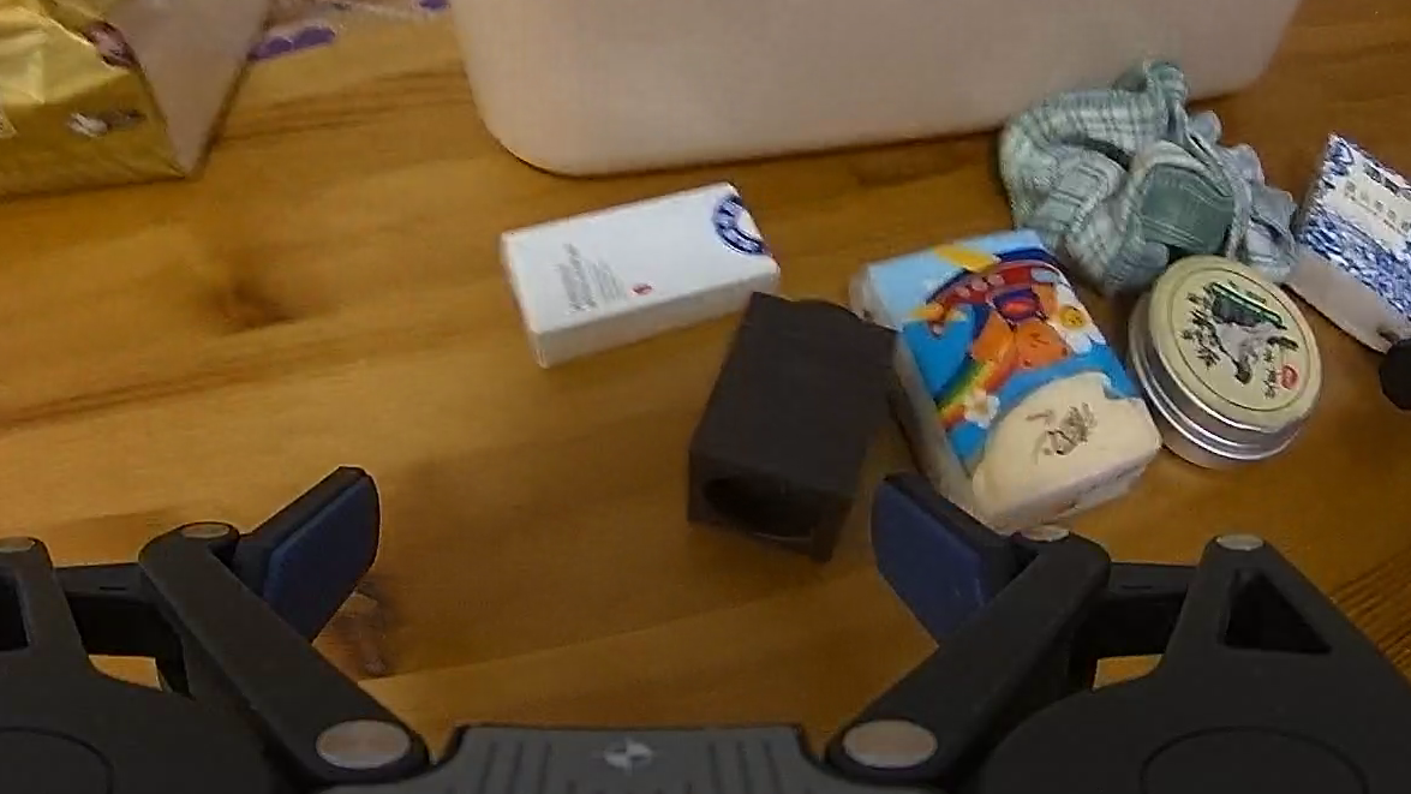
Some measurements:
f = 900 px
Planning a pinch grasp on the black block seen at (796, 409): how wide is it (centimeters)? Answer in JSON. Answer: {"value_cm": 3.1}
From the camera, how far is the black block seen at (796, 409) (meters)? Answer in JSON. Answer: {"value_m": 0.164}
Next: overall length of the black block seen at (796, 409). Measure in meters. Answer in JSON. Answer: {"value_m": 0.049}
